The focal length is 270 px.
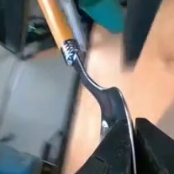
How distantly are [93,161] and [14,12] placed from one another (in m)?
0.072

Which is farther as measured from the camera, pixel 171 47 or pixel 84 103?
pixel 84 103

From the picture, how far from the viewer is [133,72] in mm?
554

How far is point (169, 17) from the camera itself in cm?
57.3

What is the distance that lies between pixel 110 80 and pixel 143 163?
1.674 ft

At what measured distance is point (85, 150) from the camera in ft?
1.750

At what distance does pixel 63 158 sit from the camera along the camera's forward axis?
0.558 m

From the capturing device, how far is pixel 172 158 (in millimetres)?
70

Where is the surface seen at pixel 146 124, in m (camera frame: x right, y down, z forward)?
(0.022, 0.013, 0.097)

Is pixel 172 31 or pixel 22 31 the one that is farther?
pixel 172 31

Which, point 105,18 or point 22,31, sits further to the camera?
point 105,18

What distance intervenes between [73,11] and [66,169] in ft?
1.263

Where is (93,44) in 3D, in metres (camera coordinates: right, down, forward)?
(0.018, -0.106, 0.691)

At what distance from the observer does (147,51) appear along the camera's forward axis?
0.561 metres

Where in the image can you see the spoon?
(82,72)

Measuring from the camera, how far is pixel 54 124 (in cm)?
62.3

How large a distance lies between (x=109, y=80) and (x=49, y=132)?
17.8 centimetres

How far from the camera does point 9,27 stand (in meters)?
0.117
